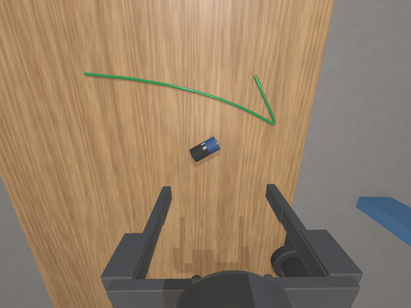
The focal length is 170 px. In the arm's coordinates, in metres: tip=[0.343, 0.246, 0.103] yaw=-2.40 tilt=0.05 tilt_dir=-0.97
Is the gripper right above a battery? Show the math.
Battery: at (204, 149)
Going straight down, the gripper lands at: (212, 152)
Offset right in the image ≈ -0.014 m
Offset up in the image ≈ 0.010 m
Image right, in the arm's axes = (cos(yaw), sin(yaw)) = (cos(-2.40), sin(-2.40)) = (-0.737, -0.675)
Image up, in the arm's axes = (-sin(yaw), cos(yaw)) = (0.675, -0.737)
Move = offset right × image right + offset up × image up = -0.014 × (-0.737, -0.675) + 0.010 × (0.675, -0.737) = (0.017, 0.002) m
New position = tip + move = (0.343, 0.246) + (0.017, 0.002) = (0.360, 0.248) m
Distance to move = √(0.017² + 0.002²) = 0.017 m
Lined up (within 0.02 m)? 0.017 < 0.02, so yes
